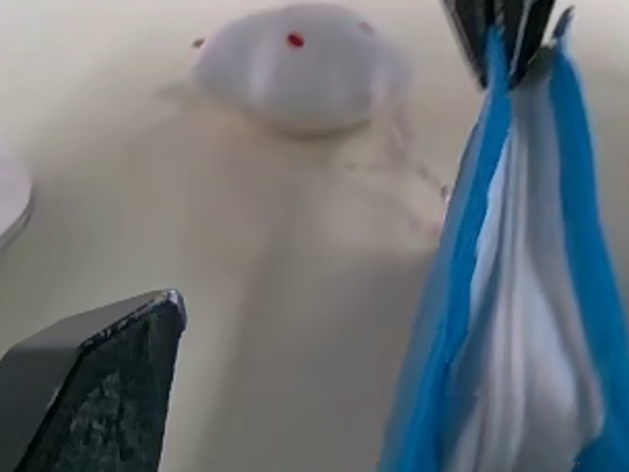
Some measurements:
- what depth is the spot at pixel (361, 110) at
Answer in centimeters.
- About 32.5 centimetres
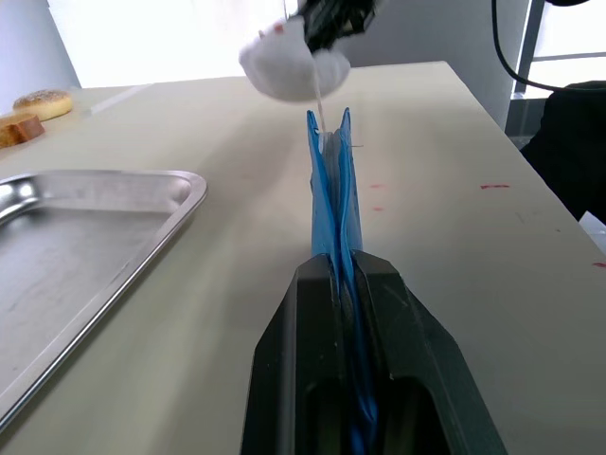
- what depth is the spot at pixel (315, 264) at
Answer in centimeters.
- About 8.4 centimetres
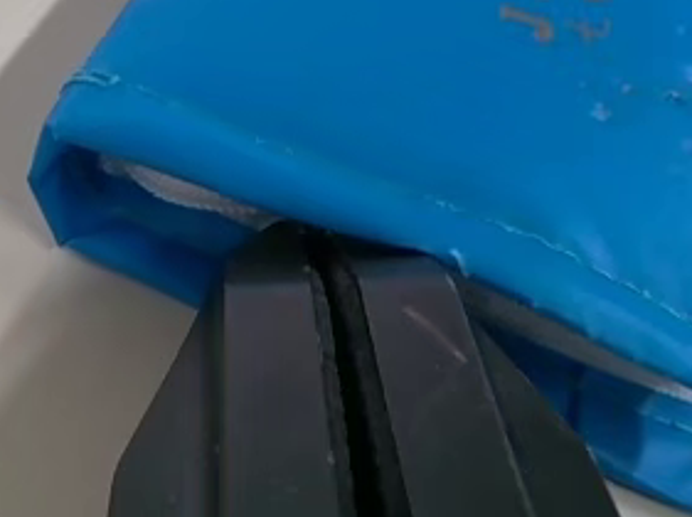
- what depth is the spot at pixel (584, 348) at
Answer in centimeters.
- About 9.8 centimetres
